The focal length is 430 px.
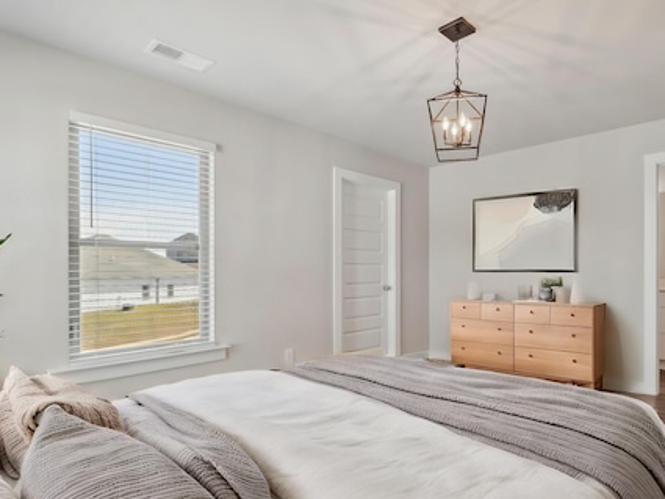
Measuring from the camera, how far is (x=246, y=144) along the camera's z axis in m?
3.90

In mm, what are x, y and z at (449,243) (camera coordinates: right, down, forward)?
(1526, -75, 5381)

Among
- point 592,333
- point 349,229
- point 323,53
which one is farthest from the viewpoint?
point 349,229

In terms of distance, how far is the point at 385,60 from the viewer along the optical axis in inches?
114

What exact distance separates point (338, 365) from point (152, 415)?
3.31ft

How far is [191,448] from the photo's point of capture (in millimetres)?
1229

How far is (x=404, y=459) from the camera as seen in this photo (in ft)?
3.97

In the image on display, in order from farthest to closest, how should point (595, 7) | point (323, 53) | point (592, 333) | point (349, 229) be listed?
point (349, 229) → point (592, 333) → point (323, 53) → point (595, 7)

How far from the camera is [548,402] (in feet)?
5.21

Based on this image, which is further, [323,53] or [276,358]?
[276,358]

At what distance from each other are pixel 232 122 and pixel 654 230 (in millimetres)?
3904

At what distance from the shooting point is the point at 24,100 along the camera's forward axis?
2.97 metres

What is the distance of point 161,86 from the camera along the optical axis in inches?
138

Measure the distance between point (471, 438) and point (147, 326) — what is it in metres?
2.71

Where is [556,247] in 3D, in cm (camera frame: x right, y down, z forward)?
(243, -2, 437)

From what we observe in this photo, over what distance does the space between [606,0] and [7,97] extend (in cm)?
343

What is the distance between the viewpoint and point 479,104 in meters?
3.41

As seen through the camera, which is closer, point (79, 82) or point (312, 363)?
point (312, 363)

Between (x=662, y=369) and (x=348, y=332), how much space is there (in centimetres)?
386

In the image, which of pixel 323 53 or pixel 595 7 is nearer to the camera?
pixel 595 7

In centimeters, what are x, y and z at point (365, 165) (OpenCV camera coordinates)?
(39, -93, 485)

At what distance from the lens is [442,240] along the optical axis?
17.9 feet

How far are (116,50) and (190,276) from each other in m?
1.59
